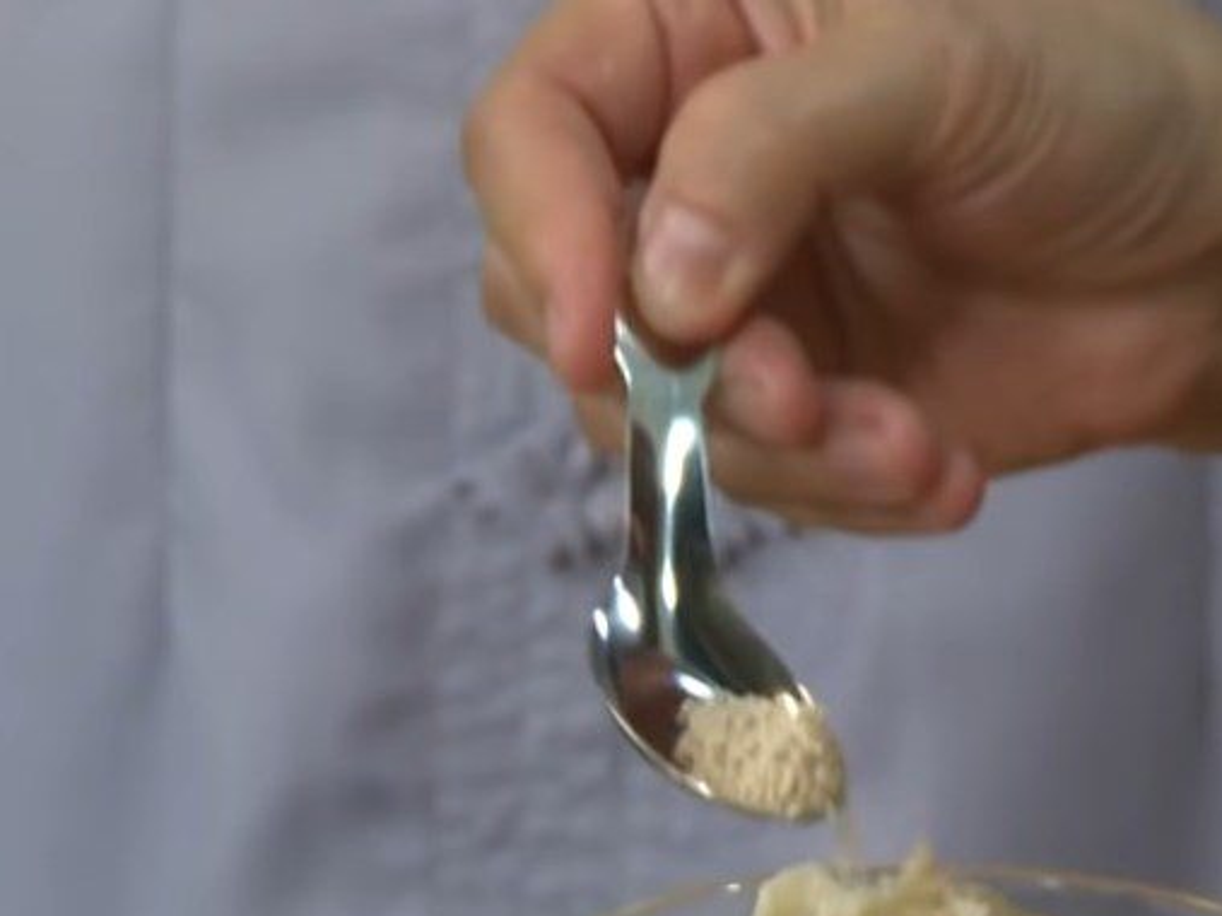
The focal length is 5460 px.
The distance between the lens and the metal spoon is 834 millimetres.
